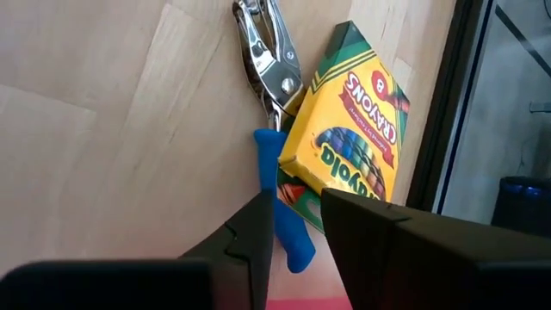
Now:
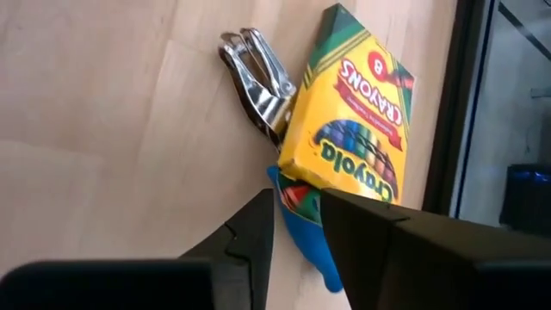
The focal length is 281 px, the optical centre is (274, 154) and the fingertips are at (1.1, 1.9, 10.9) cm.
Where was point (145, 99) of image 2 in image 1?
[138, 57]
